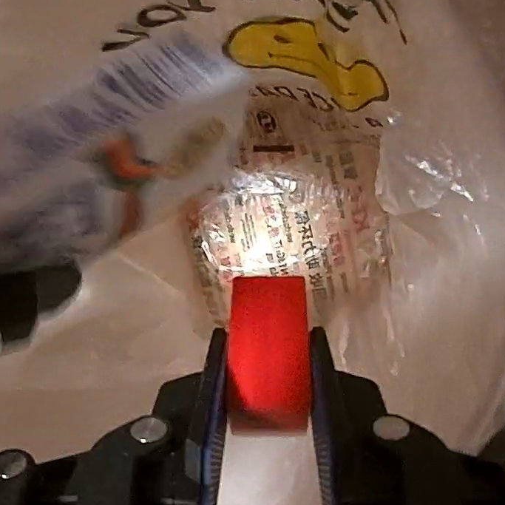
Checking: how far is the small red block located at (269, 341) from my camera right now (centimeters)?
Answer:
11.0 cm from the camera.
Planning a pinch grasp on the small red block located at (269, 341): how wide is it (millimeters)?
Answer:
Around 20 mm, I'd say.
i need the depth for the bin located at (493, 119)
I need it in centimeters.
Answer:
10.9 cm, roughly.
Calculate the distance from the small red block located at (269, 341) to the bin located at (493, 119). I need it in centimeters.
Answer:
Roughly 8.4 cm.
